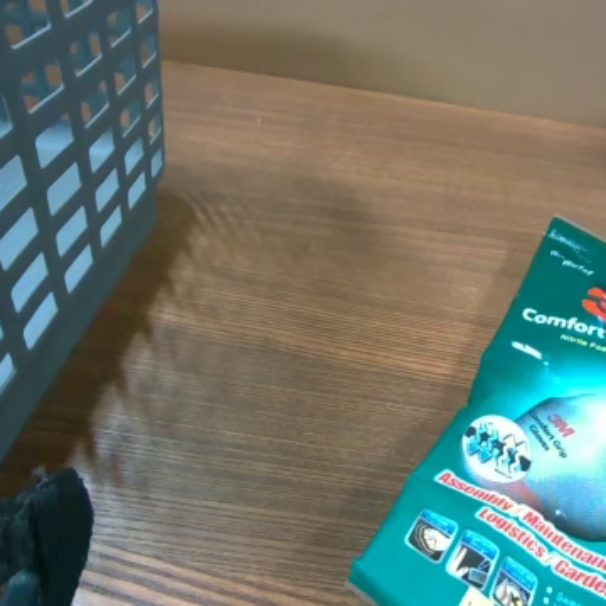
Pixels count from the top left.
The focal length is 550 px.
<question>Tell me the sideways distance I'd have to cover to line up with the teal packet.
A. 0.12 m right B. 0.12 m left</question>
<answer>A</answer>
<question>What is the projected distance from the fingertips to the teal packet along the approach direction?
A. 0.16 m B. 0.28 m C. 0.05 m D. 0.09 m</question>
<answer>A</answer>
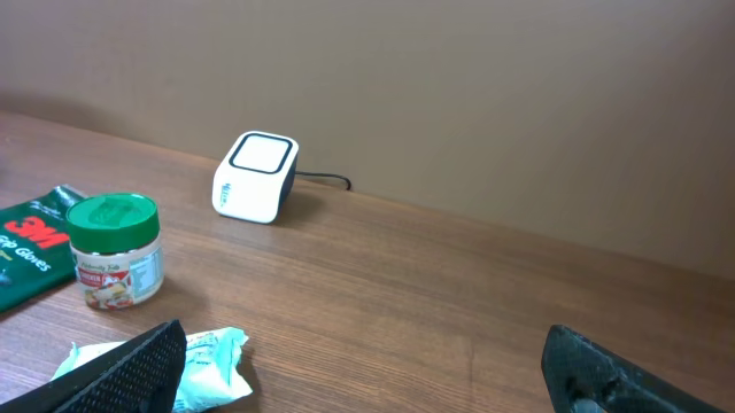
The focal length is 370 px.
<question>Tell me the sideways distance I'd have to cover to line up with the teal packet at [37, 264].
A. 0.30 m left B. 0.30 m right</question>
<answer>A</answer>
<question>What is the projected distance from the fingertips to the teal packet at [37, 264] along the approach direction?
A. 0.29 m B. 0.21 m C. 0.15 m</question>
<answer>B</answer>
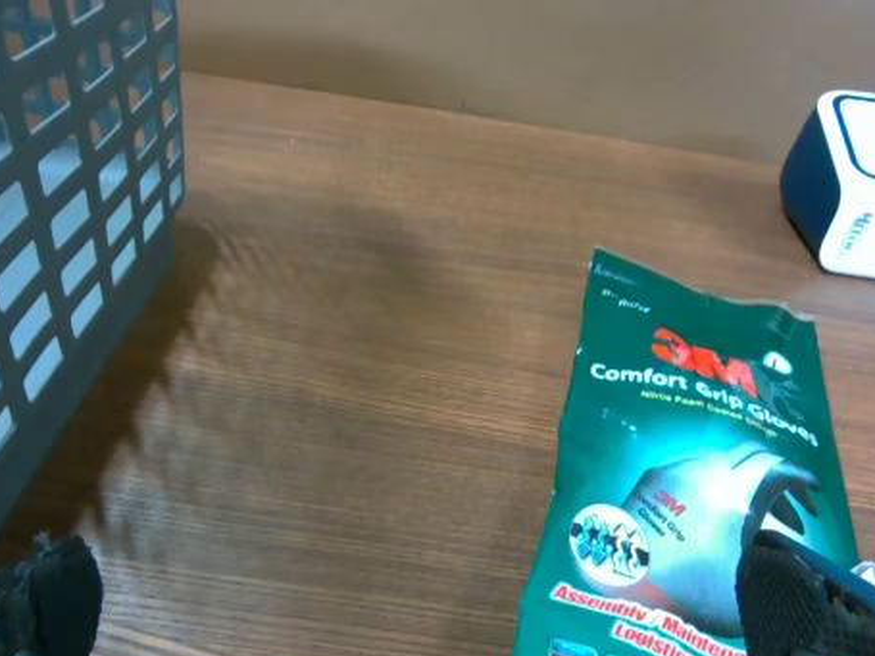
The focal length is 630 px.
<question>Tell me the sideways distance I'd have to cover to line up with the teal packet.
A. 0.12 m right B. 0.12 m left</question>
<answer>A</answer>
<question>What is the projected distance from the fingertips to the teal packet along the approach direction?
A. 0.30 m B. 0.09 m C. 0.16 m D. 0.05 m</question>
<answer>C</answer>
